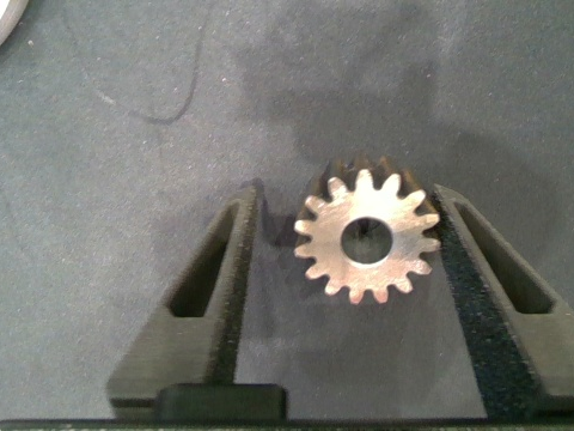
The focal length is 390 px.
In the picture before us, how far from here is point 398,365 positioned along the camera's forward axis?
154 mm

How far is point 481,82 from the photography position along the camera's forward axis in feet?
0.372

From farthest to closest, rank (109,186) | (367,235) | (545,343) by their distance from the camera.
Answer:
(109,186) > (367,235) > (545,343)

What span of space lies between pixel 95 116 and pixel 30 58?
1.02 inches

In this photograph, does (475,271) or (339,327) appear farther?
(339,327)

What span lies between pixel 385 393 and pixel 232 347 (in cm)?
10.5

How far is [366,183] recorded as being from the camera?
10.1 cm

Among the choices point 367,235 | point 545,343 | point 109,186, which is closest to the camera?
point 545,343

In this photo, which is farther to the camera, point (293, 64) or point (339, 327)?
point (339, 327)

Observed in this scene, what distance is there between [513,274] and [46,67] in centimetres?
15.1

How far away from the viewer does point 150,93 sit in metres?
0.129

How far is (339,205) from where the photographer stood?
0.342ft

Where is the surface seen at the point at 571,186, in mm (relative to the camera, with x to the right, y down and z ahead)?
(92, -10, 120)

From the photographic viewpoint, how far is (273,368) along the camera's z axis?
16.3cm

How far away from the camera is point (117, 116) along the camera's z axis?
0.133 metres

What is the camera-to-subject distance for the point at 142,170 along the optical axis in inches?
5.46

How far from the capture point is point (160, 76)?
12.6 centimetres

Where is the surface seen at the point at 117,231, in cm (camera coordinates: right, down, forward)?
(-6.3, 0.6, 14.9)

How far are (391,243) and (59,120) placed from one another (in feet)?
0.386

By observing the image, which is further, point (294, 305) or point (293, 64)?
point (294, 305)

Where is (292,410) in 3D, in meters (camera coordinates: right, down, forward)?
(0.003, 0.086, 0.170)

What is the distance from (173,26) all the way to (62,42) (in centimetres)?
3.7

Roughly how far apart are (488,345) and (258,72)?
9.8cm
